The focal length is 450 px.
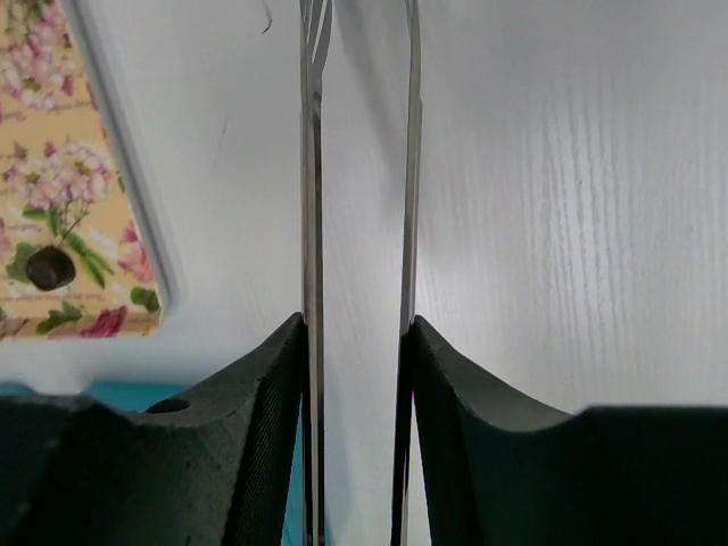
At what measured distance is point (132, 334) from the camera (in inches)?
11.34

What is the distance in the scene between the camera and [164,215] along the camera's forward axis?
0.268 metres

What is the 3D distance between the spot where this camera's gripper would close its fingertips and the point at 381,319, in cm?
11.5

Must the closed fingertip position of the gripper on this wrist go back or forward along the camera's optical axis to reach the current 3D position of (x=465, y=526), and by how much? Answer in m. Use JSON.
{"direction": "back", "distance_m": 0.076}

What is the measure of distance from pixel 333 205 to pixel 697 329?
7.90 inches

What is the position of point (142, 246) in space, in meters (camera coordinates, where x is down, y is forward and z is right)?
(-0.016, 0.264, -0.133)

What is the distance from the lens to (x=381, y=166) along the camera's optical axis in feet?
0.755

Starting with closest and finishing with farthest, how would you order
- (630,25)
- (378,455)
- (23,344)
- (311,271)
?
1. (630,25)
2. (311,271)
3. (378,455)
4. (23,344)

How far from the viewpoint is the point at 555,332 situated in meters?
0.244

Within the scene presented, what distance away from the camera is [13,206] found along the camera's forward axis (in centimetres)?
28.5

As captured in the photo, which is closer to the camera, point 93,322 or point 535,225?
point 535,225

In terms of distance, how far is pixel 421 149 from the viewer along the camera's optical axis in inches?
8.77

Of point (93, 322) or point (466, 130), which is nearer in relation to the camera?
point (466, 130)

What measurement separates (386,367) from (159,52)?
217mm

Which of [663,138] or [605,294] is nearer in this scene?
[663,138]

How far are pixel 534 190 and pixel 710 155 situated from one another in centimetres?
7.6

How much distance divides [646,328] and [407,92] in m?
0.174

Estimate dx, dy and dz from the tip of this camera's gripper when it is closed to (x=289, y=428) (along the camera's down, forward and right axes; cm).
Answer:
(2.0, -4.0, -1.6)

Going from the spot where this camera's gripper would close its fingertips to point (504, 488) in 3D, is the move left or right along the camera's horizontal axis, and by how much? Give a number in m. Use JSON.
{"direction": "right", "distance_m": 0.020}

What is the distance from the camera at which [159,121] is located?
9.71 inches

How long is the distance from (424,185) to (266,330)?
135 millimetres

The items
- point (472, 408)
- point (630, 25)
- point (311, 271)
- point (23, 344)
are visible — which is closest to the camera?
point (472, 408)

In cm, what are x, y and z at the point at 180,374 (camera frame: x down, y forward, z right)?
(7.3, 31.5, -13.2)

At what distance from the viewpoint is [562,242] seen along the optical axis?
0.226 metres

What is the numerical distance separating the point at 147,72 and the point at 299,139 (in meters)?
0.091

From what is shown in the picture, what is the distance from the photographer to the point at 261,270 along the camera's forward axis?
26.9 centimetres

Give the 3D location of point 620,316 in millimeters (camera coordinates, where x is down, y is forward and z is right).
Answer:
(23, 233, 134)
